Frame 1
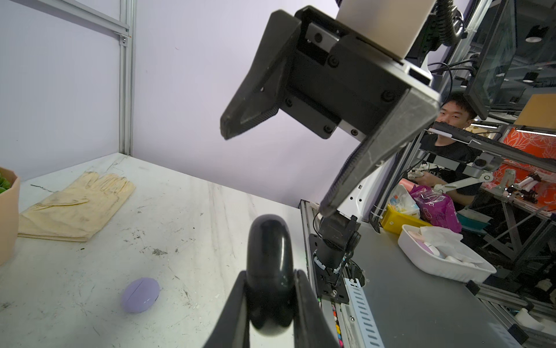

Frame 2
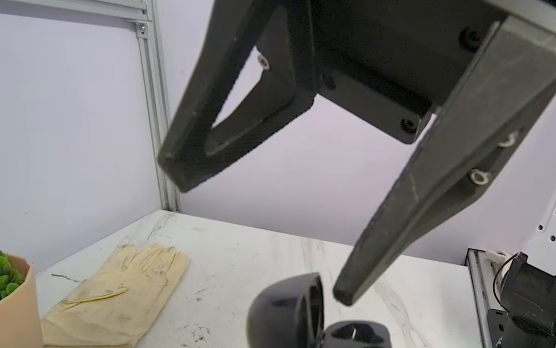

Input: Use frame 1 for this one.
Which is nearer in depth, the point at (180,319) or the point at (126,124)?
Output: The point at (180,319), it seems.
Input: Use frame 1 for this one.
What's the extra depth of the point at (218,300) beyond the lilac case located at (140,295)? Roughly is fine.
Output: 5 centimetres, approximately.
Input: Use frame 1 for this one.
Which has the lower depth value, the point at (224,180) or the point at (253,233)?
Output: Going with the point at (253,233).
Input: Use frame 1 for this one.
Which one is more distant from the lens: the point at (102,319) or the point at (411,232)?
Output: The point at (411,232) sits farther back.
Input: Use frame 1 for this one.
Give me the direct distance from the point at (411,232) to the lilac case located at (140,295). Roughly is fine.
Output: About 79 centimetres apart.
